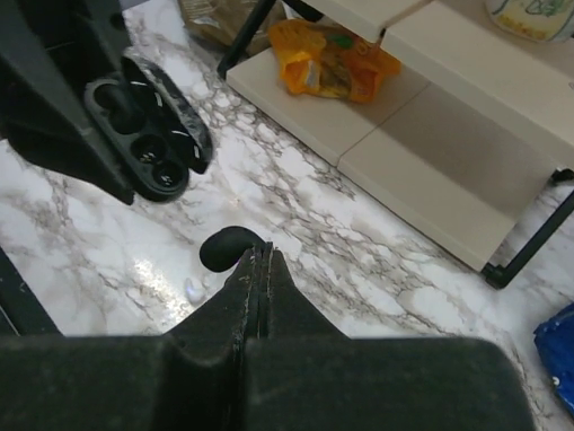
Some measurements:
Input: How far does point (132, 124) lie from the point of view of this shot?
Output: Roughly 20.1 centimeters.
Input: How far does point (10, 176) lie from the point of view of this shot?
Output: Roughly 57.1 centimeters.
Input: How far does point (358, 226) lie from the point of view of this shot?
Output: Roughly 58.5 centimeters.
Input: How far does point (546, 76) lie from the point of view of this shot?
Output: Roughly 42.8 centimeters.
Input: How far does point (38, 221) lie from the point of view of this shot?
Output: Roughly 54.2 centimeters.
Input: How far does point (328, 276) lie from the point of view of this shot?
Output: Roughly 54.1 centimeters.
